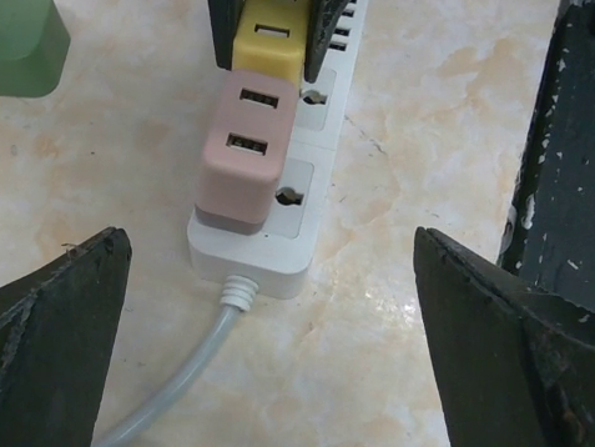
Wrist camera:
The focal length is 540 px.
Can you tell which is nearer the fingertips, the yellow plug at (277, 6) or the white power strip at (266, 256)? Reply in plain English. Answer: The white power strip is the nearer one.
